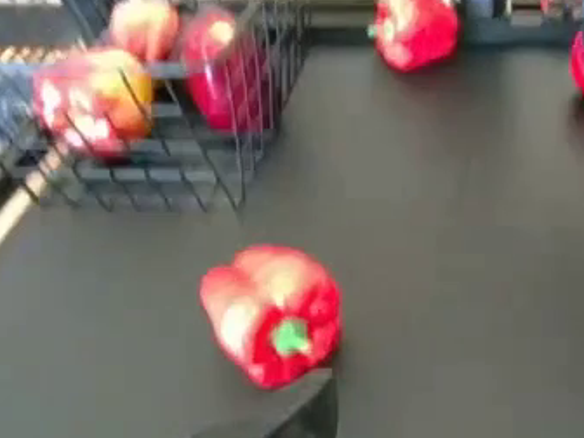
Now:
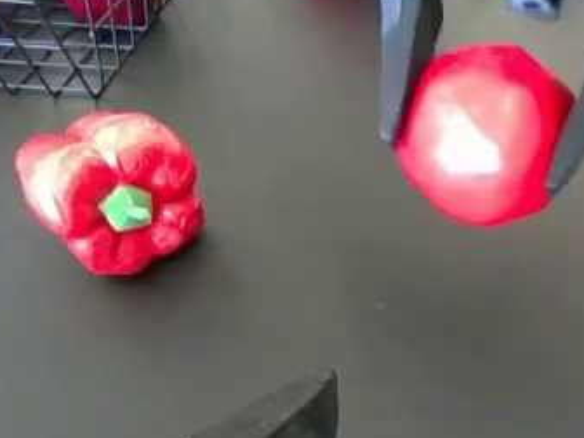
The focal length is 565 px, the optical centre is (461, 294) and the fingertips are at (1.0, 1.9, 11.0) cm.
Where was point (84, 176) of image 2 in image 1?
[261, 317]
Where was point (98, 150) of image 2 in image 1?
[269, 293]
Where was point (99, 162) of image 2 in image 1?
[271, 304]
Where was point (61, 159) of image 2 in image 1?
[245, 305]
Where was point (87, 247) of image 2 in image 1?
[261, 371]
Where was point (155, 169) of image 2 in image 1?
[311, 304]
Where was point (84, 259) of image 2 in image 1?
[257, 380]
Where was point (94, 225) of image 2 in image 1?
[266, 354]
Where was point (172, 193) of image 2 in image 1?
[322, 320]
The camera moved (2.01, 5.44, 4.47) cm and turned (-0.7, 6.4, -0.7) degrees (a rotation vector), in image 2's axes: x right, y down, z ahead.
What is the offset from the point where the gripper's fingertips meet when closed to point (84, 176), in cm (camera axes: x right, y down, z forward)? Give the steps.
In image 1: (261, 317)
Lens distortion: small
Without the rotation = (261, 317) rotated by (0.7, -6.4, 0.7) degrees = (187, 308)
Shift in y = 308 - 176 = 132 px
Pixels from centre = 308 - 294 = 14 px
Depth = (focal length * move down - pixels from centre * move ahead) / shift = (565 * 5.44 - 14 * 4.47) / 132 = (3073.6 - 62.58) / 132 = 3011.02 / 132 = 22.8 cm
Right of the camera ≈ -15.4 cm
Down from the camera ≈ -4.8 cm
Offset = (right, down, depth) - fingertips = (-15.4, -4.8, 22.8) - (1.0, 1.9, 11.0) = (-16.4, -6.7, 11.8) cm
Would the fingertips close on that exact spot? no
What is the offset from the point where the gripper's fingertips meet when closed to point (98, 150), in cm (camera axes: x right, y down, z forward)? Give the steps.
In image 1: (269, 293)
Lens distortion: small
Without the rotation = (269, 293) rotated by (0.7, -6.4, 0.7) degrees = (196, 283)
Shift in y = 283 - 150 = 133 px
Pixels from centre = 283 - 294 = -11 px
Depth = (focal length * move down - pixels from centre * move ahead) / shift = (565 * 5.44 - (-11) * 4.47) / 133 = (3073.6 - (-49.17)) / 133 = 3122.77 / 133 = 23.5 cm
Right of the camera ≈ -15.3 cm
Down from the camera ≈ -6.1 cm
Offset = (right, down, depth) - fingertips = (-15.3, -6.1, 23.5) - (1.0, 1.9, 11.0) = (-16.3, -8.0, 12.5) cm
Would the fingertips close on that exact spot? no
